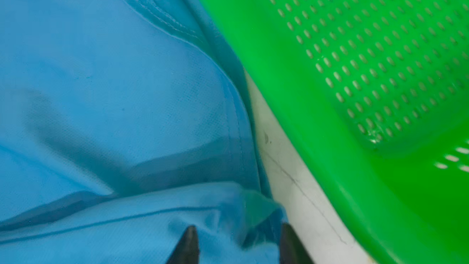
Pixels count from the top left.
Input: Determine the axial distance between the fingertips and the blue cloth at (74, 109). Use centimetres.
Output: Looking down the gripper's axis, the fingertips are behind the blue cloth at (74, 109) by 9.4cm.
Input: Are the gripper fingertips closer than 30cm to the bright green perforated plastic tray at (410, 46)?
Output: yes
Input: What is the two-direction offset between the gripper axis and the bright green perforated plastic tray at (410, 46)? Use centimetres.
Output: To center the bright green perforated plastic tray at (410, 46) on the tool axis, the gripper moves 11.5cm right and 4.4cm up.
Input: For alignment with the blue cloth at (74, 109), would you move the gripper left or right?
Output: The lateral correction needed for the blue cloth at (74, 109) is to the left.
